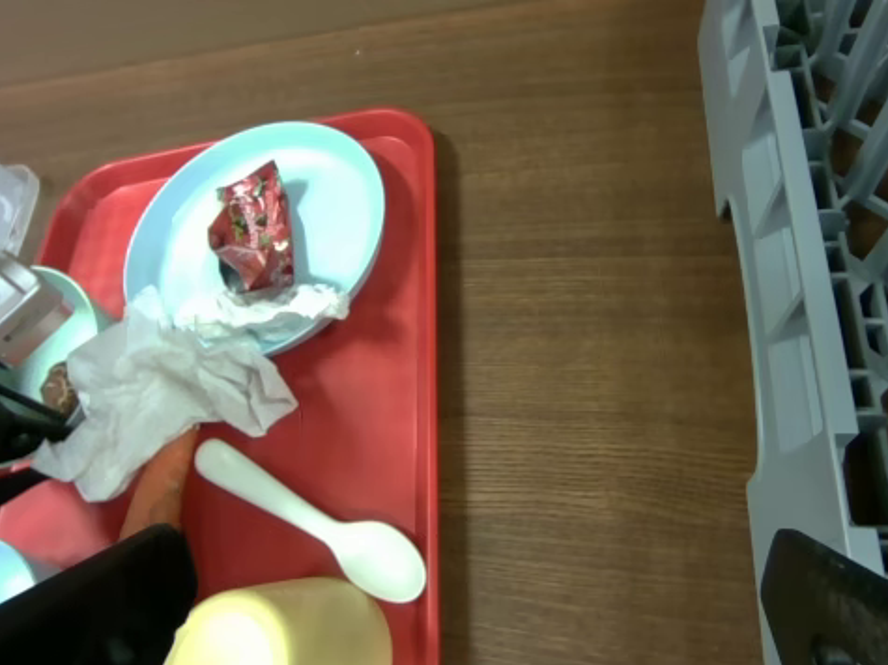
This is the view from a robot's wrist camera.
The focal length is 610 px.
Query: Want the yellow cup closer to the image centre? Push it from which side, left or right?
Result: left
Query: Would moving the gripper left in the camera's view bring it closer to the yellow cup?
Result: yes
